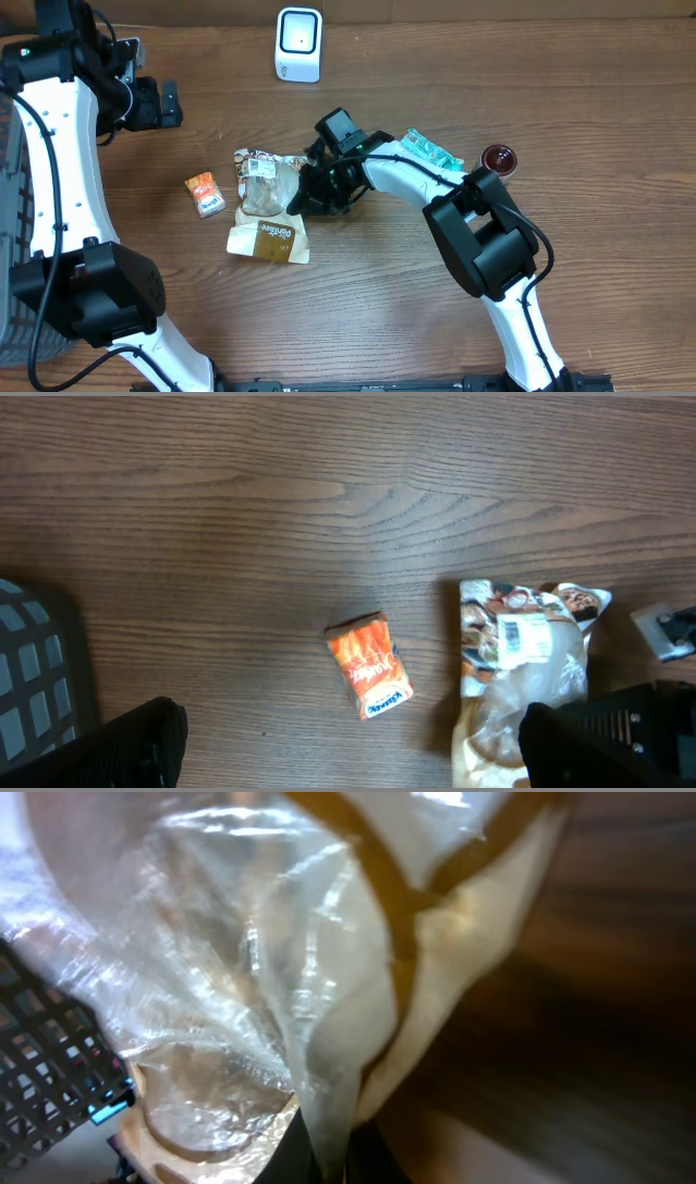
What depth does the camera see the surface at (x=63, y=1031) at? A rough figure will do. Use a full sentence. The surface at (x=63, y=1031) appears at a camera distance of 37 centimetres.
what depth is the surface at (x=333, y=1166) at
A rough figure will do. Use a full sentence. The distance between the lens and the surface at (x=333, y=1166) is 7 centimetres.
Could you figure out which of the surface at (x=38, y=997) and the surface at (x=206, y=1163) is farther away? Use a full sentence. Between the surface at (x=206, y=1163) and the surface at (x=38, y=997), the one that lies farther from the camera is the surface at (x=38, y=997).
